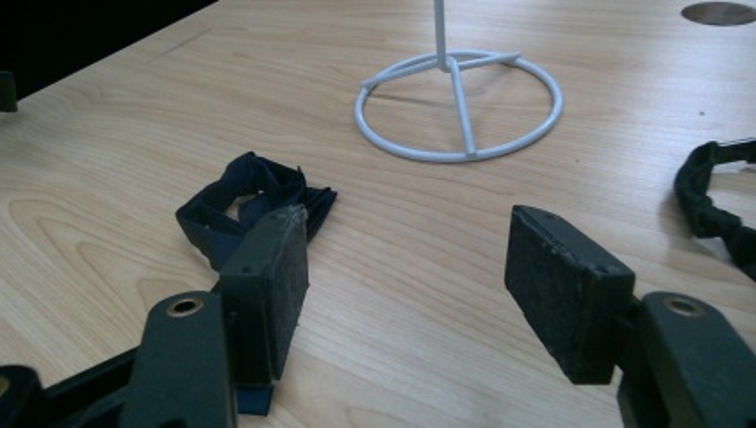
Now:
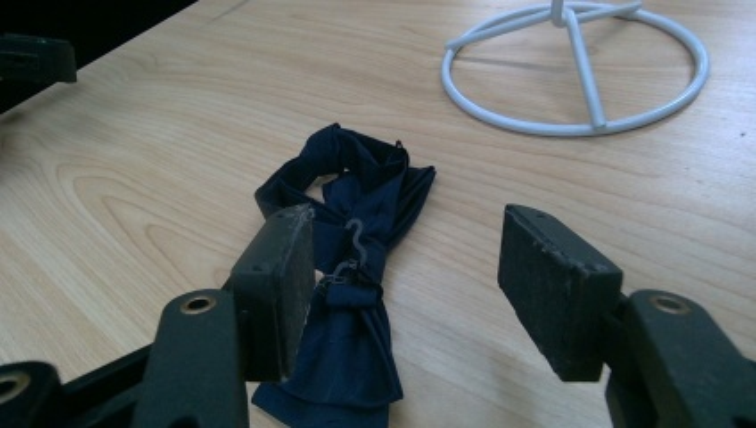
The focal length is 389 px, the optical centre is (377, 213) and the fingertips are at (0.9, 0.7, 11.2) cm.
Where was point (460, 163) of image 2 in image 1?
[360, 185]
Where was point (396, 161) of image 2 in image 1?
[296, 183]
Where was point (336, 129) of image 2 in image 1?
[250, 156]
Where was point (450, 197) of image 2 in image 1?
[347, 213]
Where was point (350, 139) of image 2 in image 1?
[261, 165]
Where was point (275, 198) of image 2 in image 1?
[196, 216]
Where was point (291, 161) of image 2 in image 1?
[212, 184]
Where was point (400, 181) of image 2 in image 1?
[295, 199]
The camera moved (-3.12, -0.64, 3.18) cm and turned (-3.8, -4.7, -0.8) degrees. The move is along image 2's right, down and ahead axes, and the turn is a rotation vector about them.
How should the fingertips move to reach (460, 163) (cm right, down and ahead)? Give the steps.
In image 1: (360, 185)
Lens distortion: small
Corrected for the turn = (360, 185) rotated by (3.8, 4.7, 0.8) degrees = (393, 159)
Parallax in x = 393 - 460 = -67 px
Pixels from centre = 393 - 377 = 16 px
Depth = (focal length · move right - pixels from centre · move ahead) / parallax = (389 · (-3.12) - 16 · 3.18) / (-67) = (-1213.68 - 50.88) / (-67) = -1264.56 / (-67) = 18.9 cm
Right of the camera = (x - centre x) · depth / focal length = (460 - 377) · 18.9 / 389 = 4.0 cm
Down from the camera = (y - centre y) · depth / focal length = (163 - 213) · 18.9 / 389 = -2.4 cm
From the fingertips = (right, down, depth) - fingertips = (4.0, -2.4, 18.9) - (0.9, 0.7, 11.2) = (3.1, -3.1, 7.7) cm
Would the fingertips close on that exact spot? no
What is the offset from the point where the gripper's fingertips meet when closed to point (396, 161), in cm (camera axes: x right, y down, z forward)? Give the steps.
In image 1: (296, 183)
Lens distortion: small
Corrected for the turn = (296, 183) rotated by (3.8, 4.7, 0.8) degrees = (329, 157)
Parallax in x = 329 - 396 = -67 px
Pixels from centre = 329 - 377 = -48 px
Depth = (focal length · move right - pixels from centre · move ahead) / parallax = (389 · (-3.12) - (-48) · 3.18) / (-67) = (-1213.68 - (-152.64)) / (-67) = -1061.04 / (-67) = 15.8 cm
Right of the camera = (x - centre x) · depth / focal length = (396 - 377) · 15.8 / 389 = 0.8 cm
Down from the camera = (y - centre y) · depth / focal length = (161 - 213) · 15.8 / 389 = -2.1 cm
From the fingertips = (right, down, depth) - fingertips = (0.8, -2.1, 15.8) - (0.9, 0.7, 11.2) = (-0.1, -2.8, 4.6) cm
Would the fingertips close on that exact spot? no
